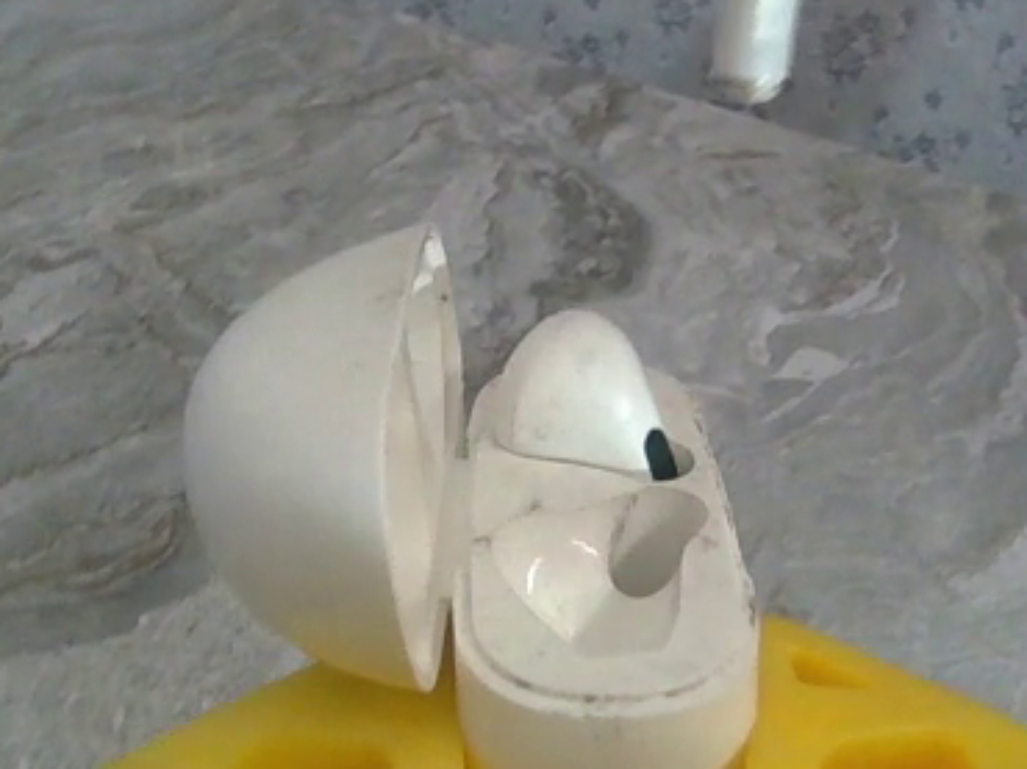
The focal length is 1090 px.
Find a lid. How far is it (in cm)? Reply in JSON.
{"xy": [326, 406], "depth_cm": 6.6}
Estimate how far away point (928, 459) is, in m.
0.406
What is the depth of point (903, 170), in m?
0.614
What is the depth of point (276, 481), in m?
0.065
